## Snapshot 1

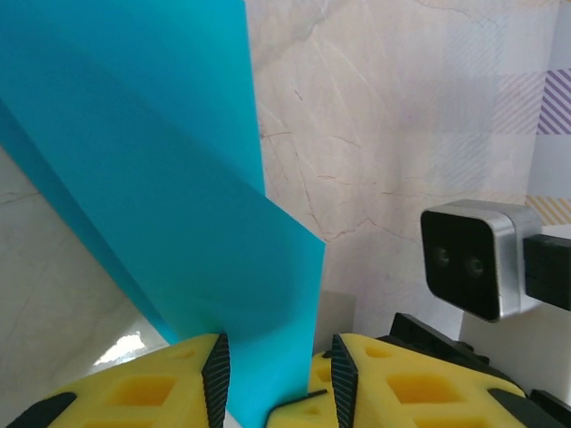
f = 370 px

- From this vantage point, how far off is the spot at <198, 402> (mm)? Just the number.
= 62
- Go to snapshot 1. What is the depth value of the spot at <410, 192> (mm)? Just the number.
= 215
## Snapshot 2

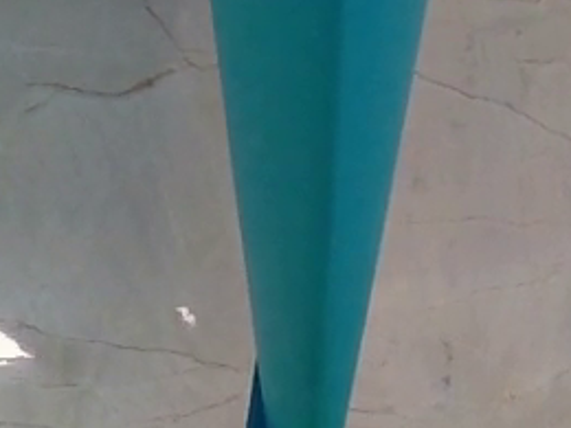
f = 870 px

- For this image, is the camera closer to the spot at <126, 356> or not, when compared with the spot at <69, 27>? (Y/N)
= N
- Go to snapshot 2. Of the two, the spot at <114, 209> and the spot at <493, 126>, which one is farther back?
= spot at <493, 126>
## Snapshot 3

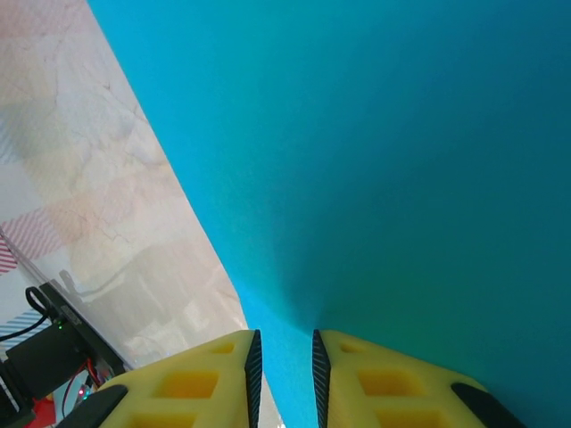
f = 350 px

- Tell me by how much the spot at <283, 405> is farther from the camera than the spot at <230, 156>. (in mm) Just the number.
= 40
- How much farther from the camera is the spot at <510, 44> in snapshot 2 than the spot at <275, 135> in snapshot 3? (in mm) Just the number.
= 151
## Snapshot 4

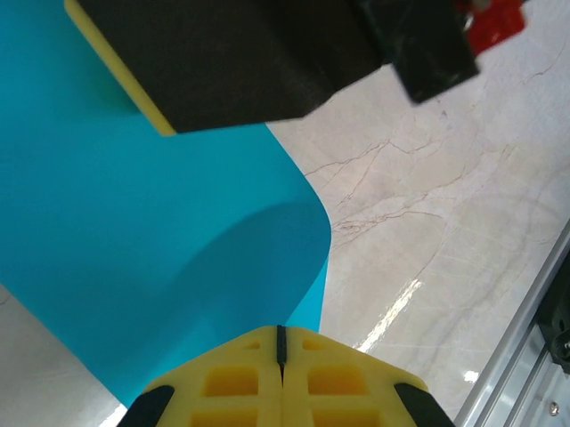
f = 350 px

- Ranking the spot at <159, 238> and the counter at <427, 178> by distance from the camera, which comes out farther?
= counter at <427, 178>
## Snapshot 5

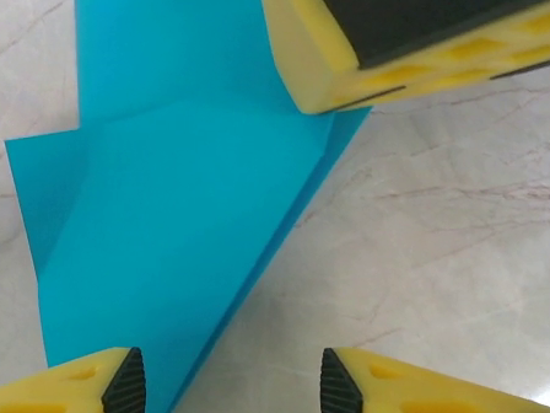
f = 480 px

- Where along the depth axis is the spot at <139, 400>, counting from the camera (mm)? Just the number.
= 90
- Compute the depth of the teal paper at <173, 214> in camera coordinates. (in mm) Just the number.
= 131
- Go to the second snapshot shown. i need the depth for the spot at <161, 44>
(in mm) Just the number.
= 178
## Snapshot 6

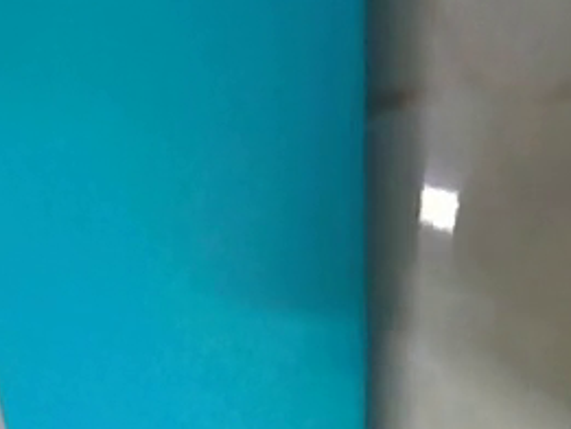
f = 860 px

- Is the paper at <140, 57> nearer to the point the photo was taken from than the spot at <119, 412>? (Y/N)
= Y
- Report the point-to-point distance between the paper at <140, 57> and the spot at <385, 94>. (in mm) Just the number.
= 39
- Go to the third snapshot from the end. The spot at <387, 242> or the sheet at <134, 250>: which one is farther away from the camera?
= spot at <387, 242>
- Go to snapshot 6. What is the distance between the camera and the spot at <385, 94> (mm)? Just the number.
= 97
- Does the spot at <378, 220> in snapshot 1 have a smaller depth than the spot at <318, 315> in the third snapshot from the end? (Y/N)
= N
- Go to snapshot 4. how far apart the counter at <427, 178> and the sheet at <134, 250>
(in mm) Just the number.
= 152
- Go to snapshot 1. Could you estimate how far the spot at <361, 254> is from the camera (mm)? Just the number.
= 183
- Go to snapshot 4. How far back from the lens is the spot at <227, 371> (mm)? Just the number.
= 71
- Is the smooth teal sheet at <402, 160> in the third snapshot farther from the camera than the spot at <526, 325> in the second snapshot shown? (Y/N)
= N
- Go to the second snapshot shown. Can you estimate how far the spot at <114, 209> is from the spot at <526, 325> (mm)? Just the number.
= 138
